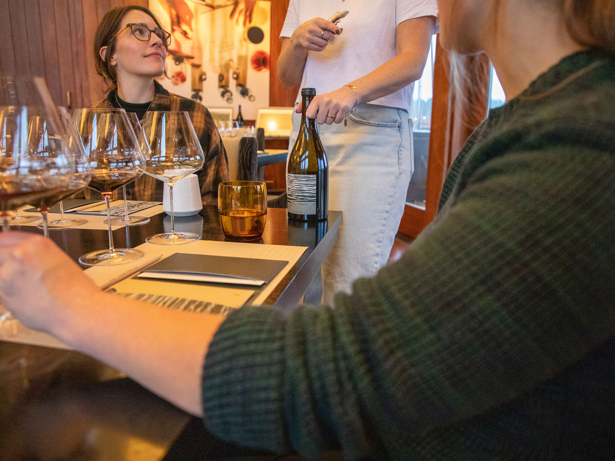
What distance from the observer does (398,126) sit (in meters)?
1.43

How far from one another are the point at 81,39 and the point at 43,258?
17.9ft

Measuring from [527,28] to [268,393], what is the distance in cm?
49

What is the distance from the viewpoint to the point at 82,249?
830mm

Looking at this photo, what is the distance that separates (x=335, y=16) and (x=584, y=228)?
1134 millimetres

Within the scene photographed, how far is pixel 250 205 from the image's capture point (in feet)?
2.95

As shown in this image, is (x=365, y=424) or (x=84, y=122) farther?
(x=84, y=122)

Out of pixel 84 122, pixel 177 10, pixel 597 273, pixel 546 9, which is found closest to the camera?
pixel 597 273

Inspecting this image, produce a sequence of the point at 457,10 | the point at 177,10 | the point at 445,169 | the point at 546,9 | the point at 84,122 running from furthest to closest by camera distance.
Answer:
the point at 177,10 → the point at 445,169 → the point at 84,122 → the point at 457,10 → the point at 546,9

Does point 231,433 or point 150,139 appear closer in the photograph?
point 231,433

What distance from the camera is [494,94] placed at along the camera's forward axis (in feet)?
9.25

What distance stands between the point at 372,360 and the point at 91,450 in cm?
23

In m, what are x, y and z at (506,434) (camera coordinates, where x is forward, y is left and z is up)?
(0.43, -0.19, -0.20)

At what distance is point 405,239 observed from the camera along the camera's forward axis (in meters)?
3.78

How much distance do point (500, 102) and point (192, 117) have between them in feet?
6.51

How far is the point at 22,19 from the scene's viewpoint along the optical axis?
4.88 m

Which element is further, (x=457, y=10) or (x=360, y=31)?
(x=360, y=31)

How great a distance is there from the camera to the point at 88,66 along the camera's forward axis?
4.99m

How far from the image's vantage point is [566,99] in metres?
0.42

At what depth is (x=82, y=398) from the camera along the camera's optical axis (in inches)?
15.8

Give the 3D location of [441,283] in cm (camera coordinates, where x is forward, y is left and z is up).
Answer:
(37, -11, -4)

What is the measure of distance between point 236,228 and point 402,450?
56 centimetres

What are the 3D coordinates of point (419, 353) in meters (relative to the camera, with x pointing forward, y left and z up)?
(0.36, -0.09, -0.10)
